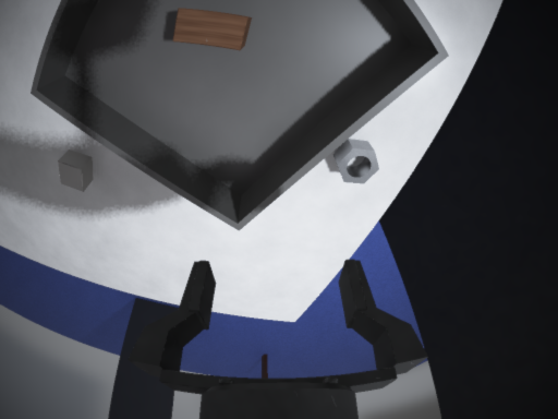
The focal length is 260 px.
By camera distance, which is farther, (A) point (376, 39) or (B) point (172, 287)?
(B) point (172, 287)

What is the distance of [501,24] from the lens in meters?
0.326

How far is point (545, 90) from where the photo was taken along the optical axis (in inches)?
9.95

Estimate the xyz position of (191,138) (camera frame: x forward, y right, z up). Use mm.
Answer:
(191, -69, 56)

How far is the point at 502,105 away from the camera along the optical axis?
36.1cm

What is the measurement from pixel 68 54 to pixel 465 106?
28.00 inches

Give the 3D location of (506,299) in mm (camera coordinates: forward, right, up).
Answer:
(306, 397, -157)

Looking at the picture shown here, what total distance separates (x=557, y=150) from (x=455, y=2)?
0.364m

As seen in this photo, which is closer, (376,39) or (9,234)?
(376,39)

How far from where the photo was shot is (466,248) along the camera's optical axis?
16.81 inches

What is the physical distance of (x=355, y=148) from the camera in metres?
0.186

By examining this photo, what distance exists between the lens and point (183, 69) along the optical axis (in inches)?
6.05

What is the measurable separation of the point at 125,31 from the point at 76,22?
0.040 meters

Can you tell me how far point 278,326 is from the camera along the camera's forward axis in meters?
2.073

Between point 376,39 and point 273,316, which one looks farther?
point 273,316

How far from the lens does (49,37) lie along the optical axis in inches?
3.58

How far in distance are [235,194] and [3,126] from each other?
0.933ft
